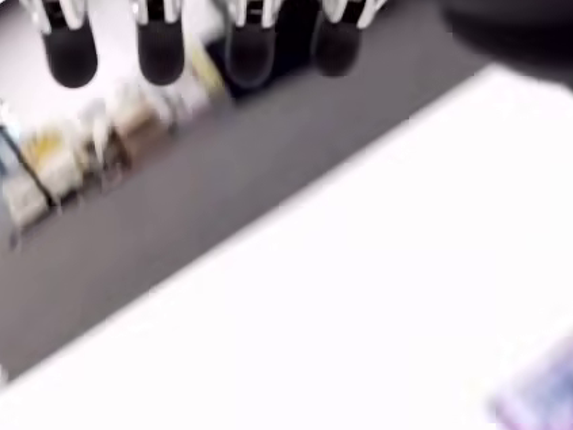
Q: Need depth of pixel column 504, row 341 from the camera.
A: 11.0 in.
Q: Given pixel column 350, row 314 and pixel column 270, row 265, return the one farther from the camera.
A: Pixel column 270, row 265.
Q: Pixel column 512, row 202 — depth?
A: 15.4 in.
Q: how far away is pixel column 107, row 411 from the camera in this shot
A: 16.7 in.
